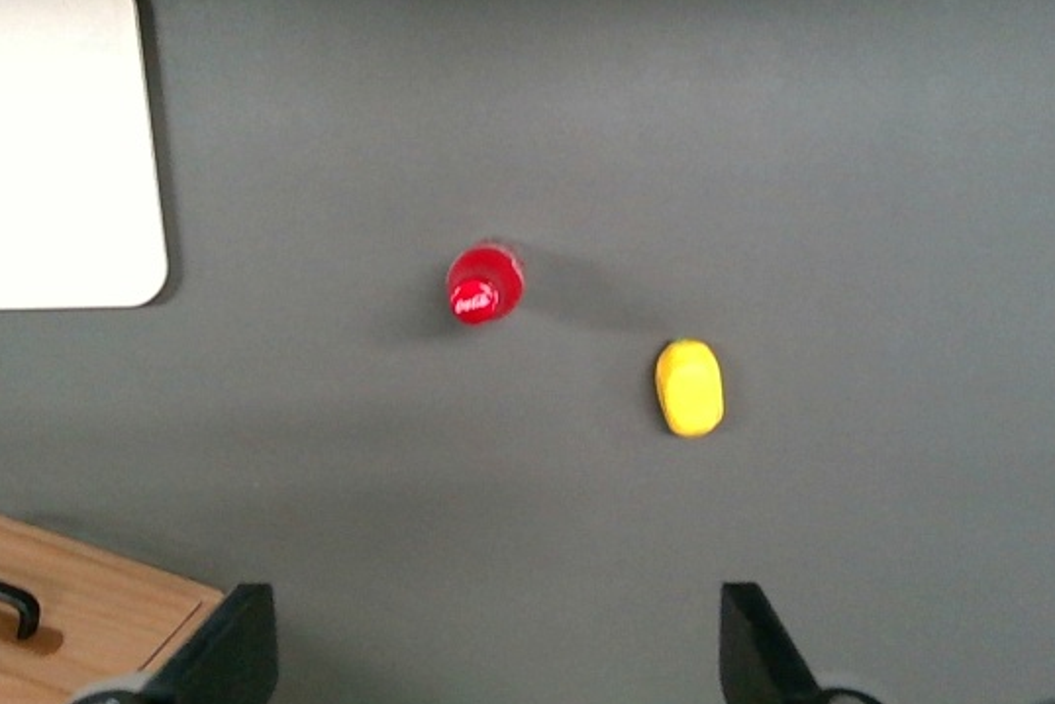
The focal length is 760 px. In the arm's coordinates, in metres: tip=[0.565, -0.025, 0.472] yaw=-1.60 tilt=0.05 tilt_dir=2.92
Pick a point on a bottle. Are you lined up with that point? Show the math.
Bottle: at (485, 277)
Going straight down, the gripper lands at: (533, 300)
Error right in the image ≈ -0.025 m
Error up in the image ≈ 0.036 m
Image right, in the arm's axes = (cos(yaw), sin(yaw)) = (cos(-1.60), sin(-1.60)) = (-0.029, -1.000)
Image up, in the arm's axes = (-sin(yaw), cos(yaw)) = (1.000, -0.029)
Move = error right · image right + error up · image up = -0.025 · (-0.029, -1.000) + 0.036 · (1.000, -0.029) = (0.037, 0.024) m
Target = tip + move = (0.565, -0.025) + (0.037, 0.024) = (0.602, -0.001) m
Length of the move = √(0.037² + 0.024²) = 0.044 m
Lined up (within 0.02 m)? 0.044 ≥ 0.02, so no
